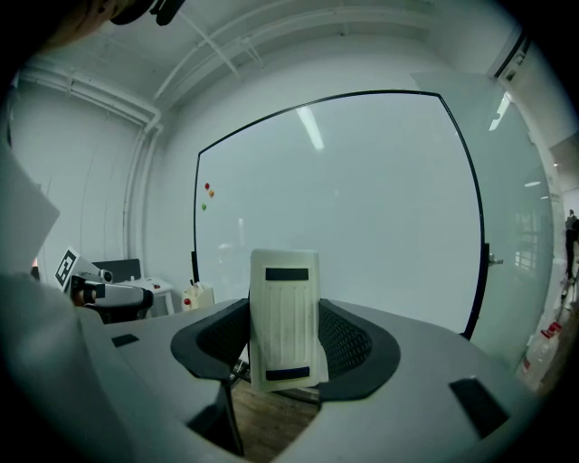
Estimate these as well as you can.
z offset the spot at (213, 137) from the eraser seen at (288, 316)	943 mm
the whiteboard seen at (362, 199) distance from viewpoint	356 mm
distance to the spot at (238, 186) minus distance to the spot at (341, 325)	455 mm
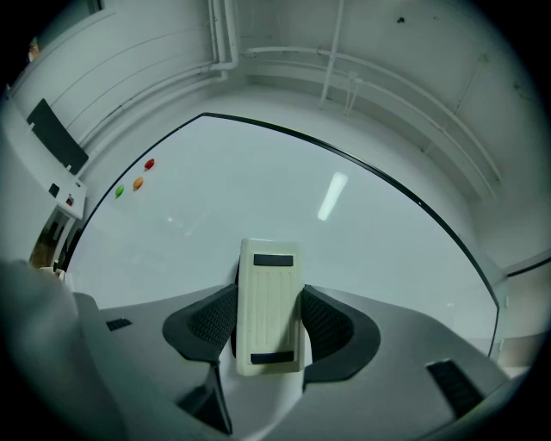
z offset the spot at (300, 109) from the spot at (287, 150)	813 mm
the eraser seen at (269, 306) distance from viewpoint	86 mm
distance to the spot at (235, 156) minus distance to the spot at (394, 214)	61 mm
